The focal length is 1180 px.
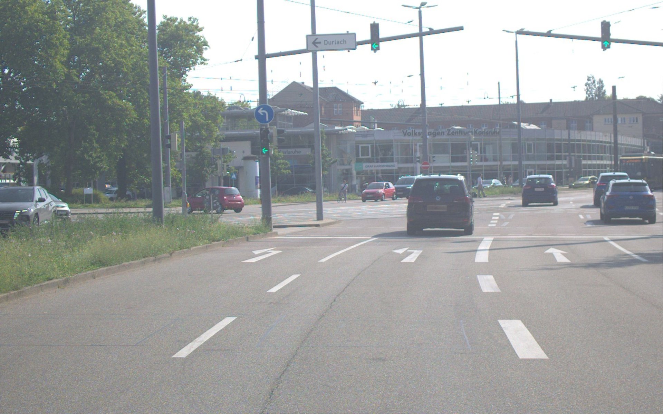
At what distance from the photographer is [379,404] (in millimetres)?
8263

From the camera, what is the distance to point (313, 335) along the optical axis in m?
11.8

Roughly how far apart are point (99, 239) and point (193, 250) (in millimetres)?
1925

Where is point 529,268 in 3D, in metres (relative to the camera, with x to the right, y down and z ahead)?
(3.48, 1.15, 20.59)

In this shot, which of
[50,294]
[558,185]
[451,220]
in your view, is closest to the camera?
[50,294]

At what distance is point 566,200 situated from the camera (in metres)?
59.3

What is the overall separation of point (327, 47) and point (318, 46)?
28 cm

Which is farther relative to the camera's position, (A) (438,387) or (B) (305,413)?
(A) (438,387)

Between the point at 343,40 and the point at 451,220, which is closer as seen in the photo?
the point at 451,220

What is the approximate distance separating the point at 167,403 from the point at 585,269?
13.3 metres

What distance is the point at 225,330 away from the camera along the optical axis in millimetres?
12150

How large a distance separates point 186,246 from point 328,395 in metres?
15.4

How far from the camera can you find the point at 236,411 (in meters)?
8.02

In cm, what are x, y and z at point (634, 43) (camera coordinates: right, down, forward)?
(907, -471, 3516)

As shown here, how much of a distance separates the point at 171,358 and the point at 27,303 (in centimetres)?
519

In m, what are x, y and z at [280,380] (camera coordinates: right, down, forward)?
(-0.38, 1.37, 9.22)

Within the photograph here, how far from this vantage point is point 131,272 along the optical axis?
19632 millimetres

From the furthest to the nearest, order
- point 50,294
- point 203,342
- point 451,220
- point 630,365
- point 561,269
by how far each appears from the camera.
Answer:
point 451,220 > point 561,269 > point 50,294 > point 203,342 > point 630,365

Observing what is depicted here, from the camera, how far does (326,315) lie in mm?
13501

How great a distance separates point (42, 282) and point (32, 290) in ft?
2.99

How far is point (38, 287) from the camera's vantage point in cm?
1543

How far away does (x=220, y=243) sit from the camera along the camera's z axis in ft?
86.9

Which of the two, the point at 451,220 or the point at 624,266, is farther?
the point at 451,220
